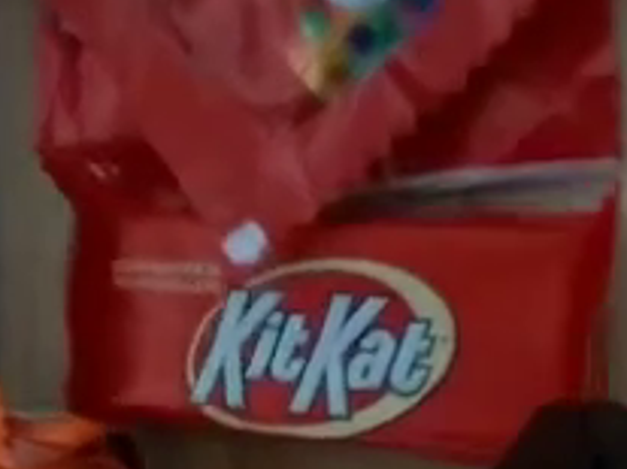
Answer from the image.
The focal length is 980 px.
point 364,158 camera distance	4.6in
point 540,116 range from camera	4.7in
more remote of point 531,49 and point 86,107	Point 86,107
